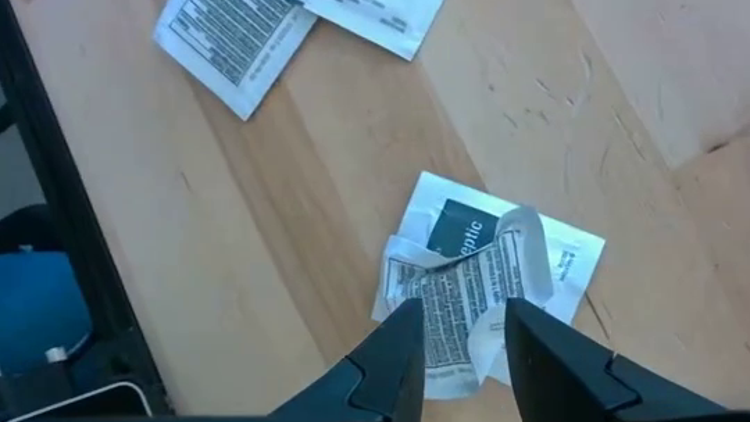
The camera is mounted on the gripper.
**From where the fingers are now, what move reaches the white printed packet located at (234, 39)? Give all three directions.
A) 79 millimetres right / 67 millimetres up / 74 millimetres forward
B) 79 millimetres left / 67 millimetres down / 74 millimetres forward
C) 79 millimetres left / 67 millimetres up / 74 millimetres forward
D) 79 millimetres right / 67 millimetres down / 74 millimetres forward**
C

